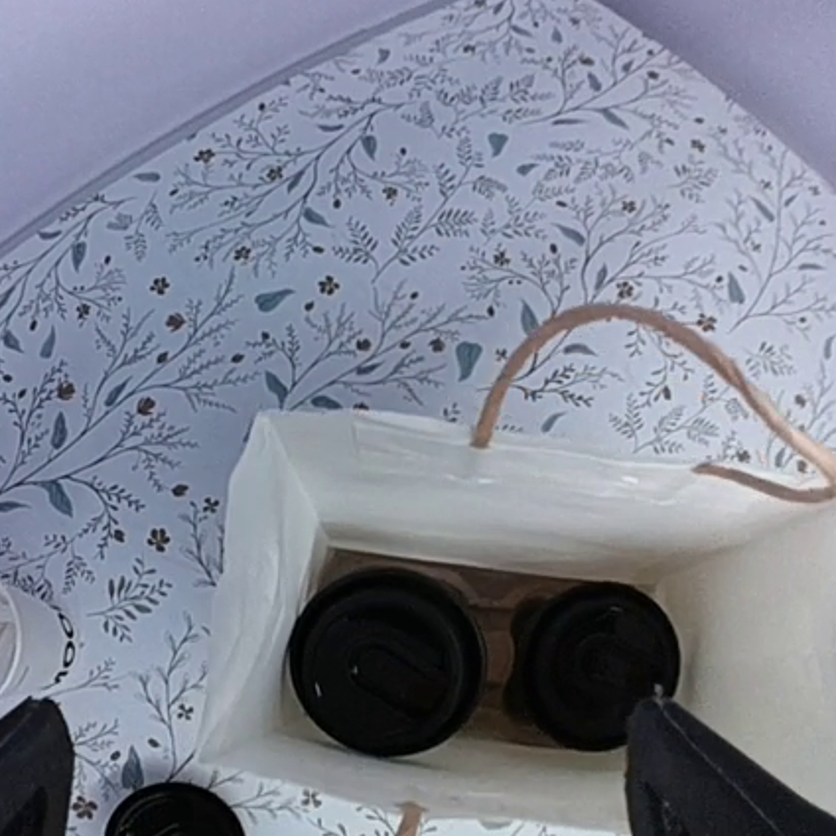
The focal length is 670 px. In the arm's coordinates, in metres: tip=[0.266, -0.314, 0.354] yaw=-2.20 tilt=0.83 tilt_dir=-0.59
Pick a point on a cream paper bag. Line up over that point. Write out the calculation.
Cream paper bag: at (752, 562)
Spot straight below the gripper: (369, 693)
Error right in the picture ~ 0.170 m
Error up in the picture ~ 0.043 m
Picture right, in the arm's axes = (cos(yaw), sin(yaw)) = (cos(-2.20), sin(-2.20)) = (-0.589, -0.808)
Picture up, in the arm's axes = (-sin(yaw), cos(yaw)) = (0.808, -0.589)
Move = error right * picture right + error up * picture up = 0.170 * (-0.589, -0.808) + 0.043 * (0.808, -0.589) = (-0.065, -0.163) m
Goal = tip + move = (0.266, -0.314) + (-0.065, -0.163) = (0.201, -0.477) m
Length of the move = sqrt((-0.065)**2 + (-0.163)**2) = 0.175 m
Lined up to begin with (within 0.02 m)? 0.175 >= 0.02, so no
